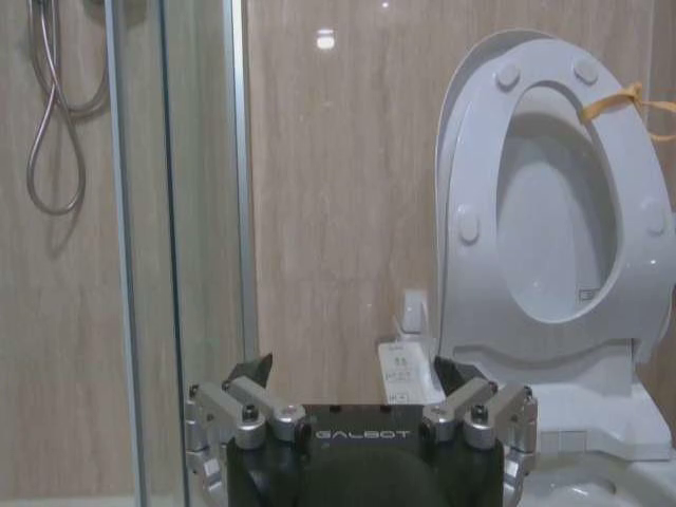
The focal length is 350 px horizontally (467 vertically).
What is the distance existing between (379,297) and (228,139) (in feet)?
1.606

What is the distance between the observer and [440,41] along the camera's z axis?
90.5 centimetres

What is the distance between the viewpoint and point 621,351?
0.554m

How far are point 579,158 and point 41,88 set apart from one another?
1238 millimetres

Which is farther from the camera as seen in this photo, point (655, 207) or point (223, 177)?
point (223, 177)

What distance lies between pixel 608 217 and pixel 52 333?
4.212 ft

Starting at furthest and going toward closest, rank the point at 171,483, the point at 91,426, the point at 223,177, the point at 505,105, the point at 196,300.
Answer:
the point at 91,426 > the point at 223,177 > the point at 196,300 > the point at 505,105 > the point at 171,483

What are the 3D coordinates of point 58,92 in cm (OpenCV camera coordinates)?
(-71.5, -32.2, 86.6)

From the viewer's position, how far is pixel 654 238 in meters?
0.525

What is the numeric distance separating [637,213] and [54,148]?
1.266 m

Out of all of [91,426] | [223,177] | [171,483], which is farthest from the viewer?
[91,426]

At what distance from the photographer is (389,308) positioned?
92.3cm

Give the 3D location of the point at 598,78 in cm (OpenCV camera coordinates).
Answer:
(43.6, -23.2, 57.5)

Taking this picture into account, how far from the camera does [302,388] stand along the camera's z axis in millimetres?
914

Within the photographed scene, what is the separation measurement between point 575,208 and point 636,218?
0.341 feet

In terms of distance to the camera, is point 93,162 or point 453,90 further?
point 93,162

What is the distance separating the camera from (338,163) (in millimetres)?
917

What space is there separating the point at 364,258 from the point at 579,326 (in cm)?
49.9

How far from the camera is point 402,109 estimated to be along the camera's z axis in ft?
2.997

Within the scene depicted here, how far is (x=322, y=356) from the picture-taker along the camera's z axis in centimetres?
91.5

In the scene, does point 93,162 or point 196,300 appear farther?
point 93,162

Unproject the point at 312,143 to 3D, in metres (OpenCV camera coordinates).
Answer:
(-0.077, -0.236, 0.914)

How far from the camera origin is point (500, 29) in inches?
35.32
